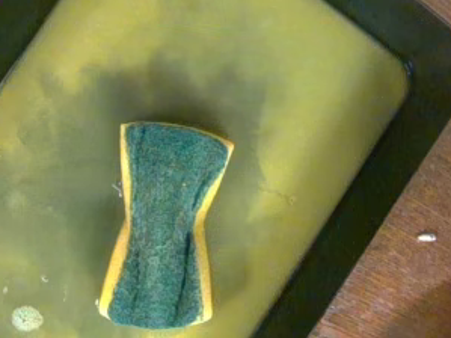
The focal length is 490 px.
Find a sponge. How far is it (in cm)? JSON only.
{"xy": [175, 159], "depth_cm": 21.3}
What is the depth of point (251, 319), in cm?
25.6
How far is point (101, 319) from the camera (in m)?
0.24
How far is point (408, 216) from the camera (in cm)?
27.1
